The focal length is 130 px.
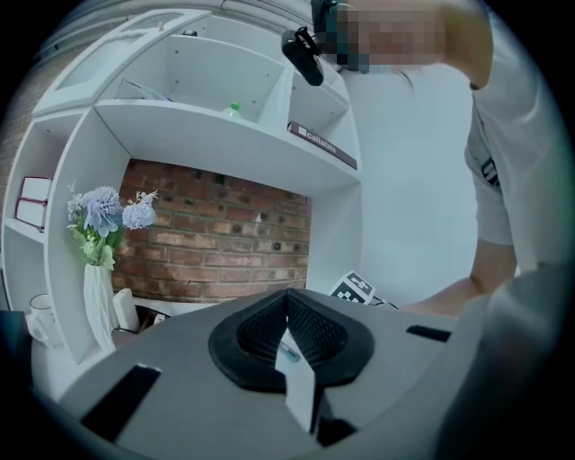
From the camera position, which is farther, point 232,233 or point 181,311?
point 232,233

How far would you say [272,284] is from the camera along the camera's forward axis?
1.782 feet

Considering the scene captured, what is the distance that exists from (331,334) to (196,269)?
493 mm

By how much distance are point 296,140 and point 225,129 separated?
0.484 feet

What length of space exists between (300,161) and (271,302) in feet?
1.057

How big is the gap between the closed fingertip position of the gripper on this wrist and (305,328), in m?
0.038

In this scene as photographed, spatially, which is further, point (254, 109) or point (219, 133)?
point (254, 109)

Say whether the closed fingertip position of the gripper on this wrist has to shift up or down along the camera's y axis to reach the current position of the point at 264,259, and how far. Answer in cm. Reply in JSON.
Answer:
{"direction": "down", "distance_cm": 8.6}

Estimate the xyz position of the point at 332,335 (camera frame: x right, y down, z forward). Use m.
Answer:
(0.024, 0.056, 0.055)

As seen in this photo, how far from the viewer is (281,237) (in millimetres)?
578

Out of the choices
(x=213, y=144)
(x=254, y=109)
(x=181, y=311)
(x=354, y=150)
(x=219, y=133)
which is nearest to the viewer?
(x=219, y=133)

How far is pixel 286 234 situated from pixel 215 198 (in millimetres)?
322

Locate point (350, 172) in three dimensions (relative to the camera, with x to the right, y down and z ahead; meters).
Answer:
(0.191, -0.154, 0.358)

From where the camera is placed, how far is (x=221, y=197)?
1.528 ft

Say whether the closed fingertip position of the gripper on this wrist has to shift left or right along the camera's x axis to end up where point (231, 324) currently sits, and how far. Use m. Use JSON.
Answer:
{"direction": "left", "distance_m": 0.034}

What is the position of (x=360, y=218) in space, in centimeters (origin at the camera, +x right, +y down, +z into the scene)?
(22.6, -1.8, 37.7)

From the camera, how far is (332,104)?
40.3 cm

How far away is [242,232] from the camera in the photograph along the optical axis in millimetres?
497

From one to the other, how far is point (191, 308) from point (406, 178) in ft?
2.352

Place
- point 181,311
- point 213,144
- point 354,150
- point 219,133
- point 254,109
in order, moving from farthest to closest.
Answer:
1. point 254,109
2. point 354,150
3. point 181,311
4. point 213,144
5. point 219,133

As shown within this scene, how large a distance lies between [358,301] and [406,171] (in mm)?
353

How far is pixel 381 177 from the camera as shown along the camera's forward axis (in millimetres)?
341

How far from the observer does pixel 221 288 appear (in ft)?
1.453

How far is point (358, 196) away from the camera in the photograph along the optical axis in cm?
38.9

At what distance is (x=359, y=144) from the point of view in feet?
1.311

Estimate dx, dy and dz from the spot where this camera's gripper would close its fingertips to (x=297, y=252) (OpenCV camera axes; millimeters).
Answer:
(49, 76, 504)

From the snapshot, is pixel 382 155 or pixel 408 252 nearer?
pixel 408 252
